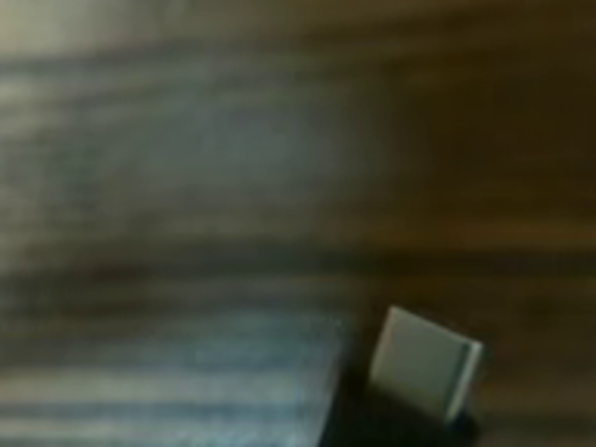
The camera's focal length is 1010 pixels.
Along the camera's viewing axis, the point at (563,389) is 10.2 cm out.
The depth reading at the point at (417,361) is 9.7 cm.
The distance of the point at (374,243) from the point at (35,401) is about 4.1 cm.
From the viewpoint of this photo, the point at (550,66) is 9.4 cm away.
